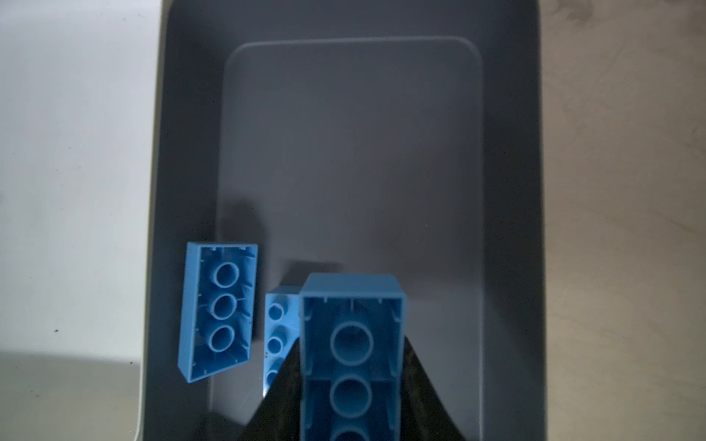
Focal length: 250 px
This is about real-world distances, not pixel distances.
What's the distance between pixel x=327, y=376 and pixel x=449, y=186? Reply in plain English.
Answer:
Close to 4.7 inches.
Determine whether pixel x=89, y=179 or pixel x=631, y=179 is closer to the camera. Reply in plain English.
Answer:
It's pixel x=631, y=179.
Kindly provide the distance between pixel x=89, y=179 and pixel x=608, y=275. Reply in plain English.
Answer:
Straight line: 13.2 inches.
Does pixel x=449, y=186 appear closer to the camera than pixel x=327, y=376 in this picture? Return a boolean.
Answer:
False
What's the depth of pixel x=608, y=275 in this frame? Reply in plain English.
Answer:
5.7 inches.
